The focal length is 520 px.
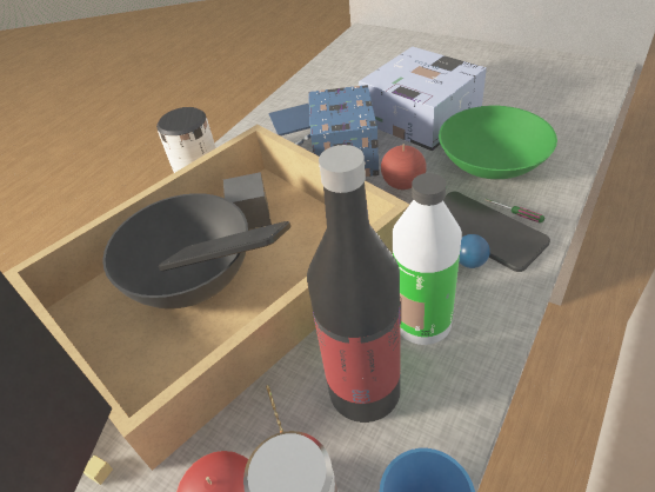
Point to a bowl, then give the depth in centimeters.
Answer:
[164,239], 71.7 centimeters

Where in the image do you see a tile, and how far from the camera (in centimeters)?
[291, 119], 94.0 centimeters

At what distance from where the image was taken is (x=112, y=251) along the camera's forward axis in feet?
2.153

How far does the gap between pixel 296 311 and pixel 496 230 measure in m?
0.297

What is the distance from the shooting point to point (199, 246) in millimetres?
636

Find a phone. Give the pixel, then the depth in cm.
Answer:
(499, 231), 68.9 cm

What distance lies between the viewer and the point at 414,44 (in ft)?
3.630

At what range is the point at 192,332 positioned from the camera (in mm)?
631

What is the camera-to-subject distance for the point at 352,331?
1.381 feet

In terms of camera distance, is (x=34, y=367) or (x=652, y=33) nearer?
(x=34, y=367)

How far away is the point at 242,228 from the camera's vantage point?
674 millimetres

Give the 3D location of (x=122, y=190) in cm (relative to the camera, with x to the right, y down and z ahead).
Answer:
(-80.4, -22.0, 206.0)

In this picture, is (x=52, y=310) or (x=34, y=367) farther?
(x=52, y=310)

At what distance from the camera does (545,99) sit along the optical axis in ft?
2.985

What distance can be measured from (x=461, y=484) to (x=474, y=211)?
0.396m

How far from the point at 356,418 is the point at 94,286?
40.0 centimetres

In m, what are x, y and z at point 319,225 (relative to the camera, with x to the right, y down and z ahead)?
(-0.012, -0.029, 0.740)

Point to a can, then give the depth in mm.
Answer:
(292, 481), 379 mm

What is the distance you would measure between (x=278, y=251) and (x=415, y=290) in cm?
24.6

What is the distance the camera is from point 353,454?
512 mm

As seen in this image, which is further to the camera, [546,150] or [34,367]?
[546,150]
